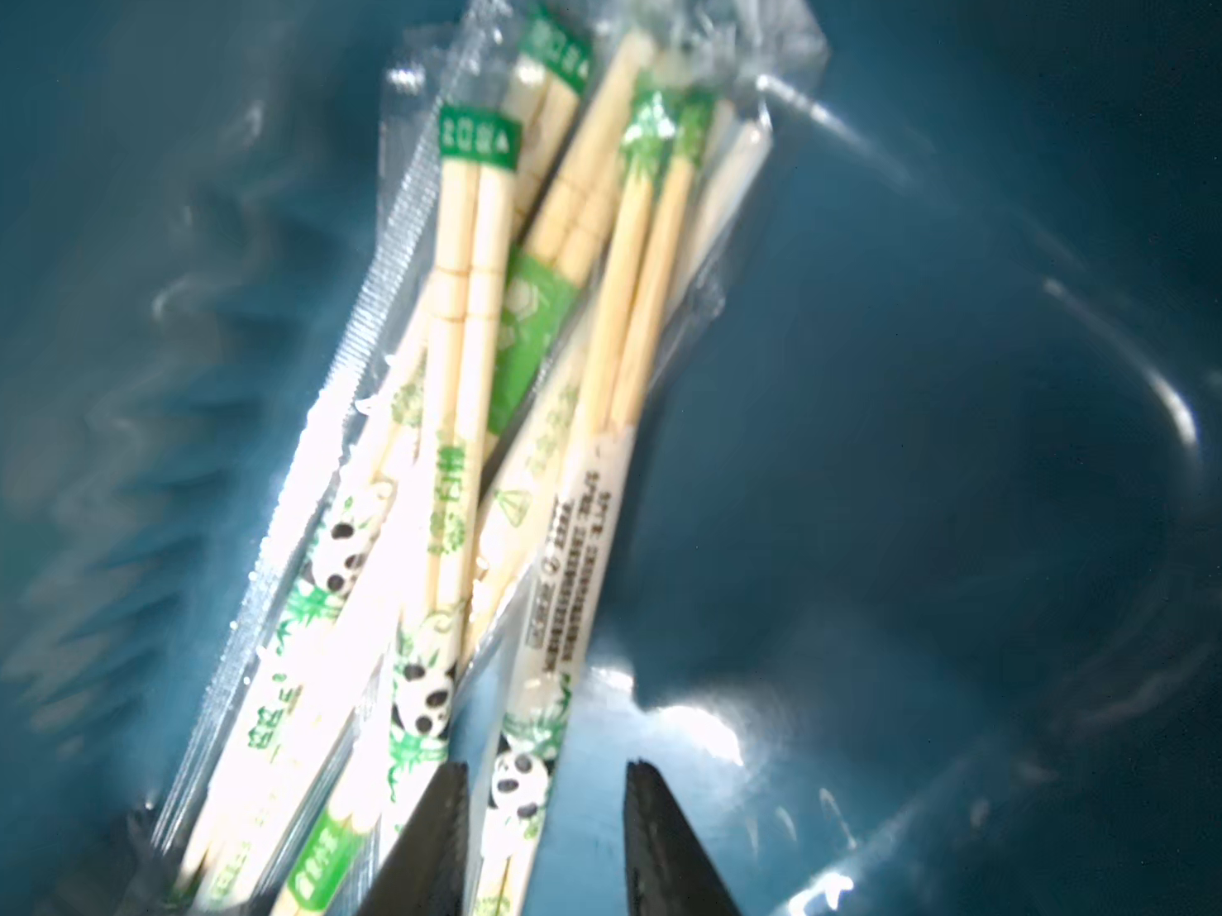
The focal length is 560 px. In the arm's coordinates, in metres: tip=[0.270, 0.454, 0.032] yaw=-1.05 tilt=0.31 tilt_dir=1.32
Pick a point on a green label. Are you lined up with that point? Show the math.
Green label: pixel (479, 138)
Spot straight below the gripper: (553, 757)
Gap right in the image ≈ -0.010 m
Gap up in the image ≈ 0.093 m
Image right, in the arm's axes = (cos(yaw), sin(yaw)) = (cos(-1.05), sin(-1.05)) = (0.498, -0.867)
Image up, in the arm's axes = (-sin(yaw), cos(yaw)) = (0.867, 0.498)
Move = gap right × image right + gap up × image up = -0.010 × (0.498, -0.867) + 0.093 × (0.867, 0.498) = (0.076, 0.055) m
New position = tip + move = (0.270, 0.454) + (0.076, 0.055) = (0.346, 0.509) m
Length of the move = √(0.076² + 0.055²) = 0.094 m
Lined up (within 0.02 m)? 0.094 ≥ 0.02, so no
